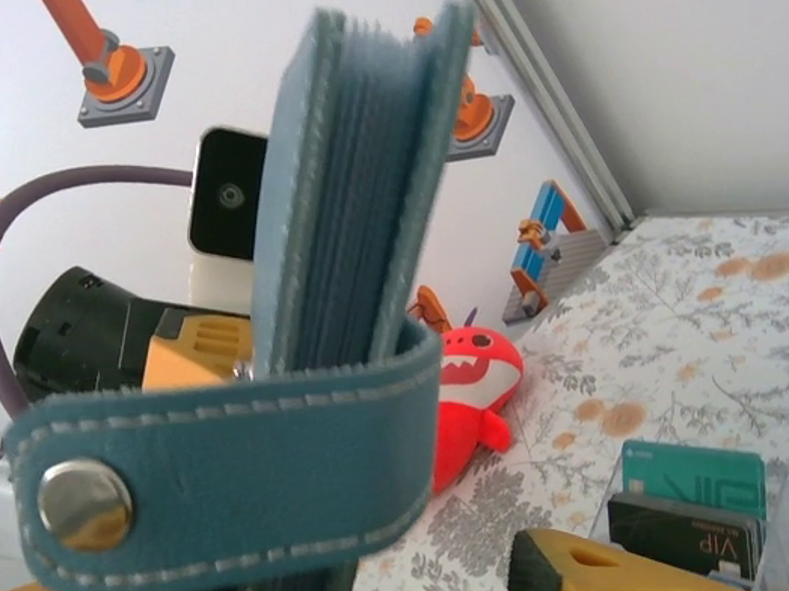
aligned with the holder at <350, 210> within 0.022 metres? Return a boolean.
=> False
